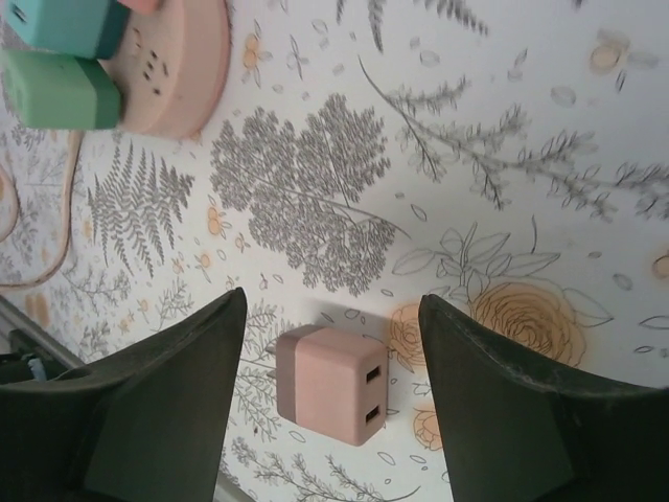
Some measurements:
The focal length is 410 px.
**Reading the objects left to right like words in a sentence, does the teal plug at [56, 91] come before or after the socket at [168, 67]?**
before

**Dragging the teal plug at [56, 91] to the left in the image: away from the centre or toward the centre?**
away from the centre

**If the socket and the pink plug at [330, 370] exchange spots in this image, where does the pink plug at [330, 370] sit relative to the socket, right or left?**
left

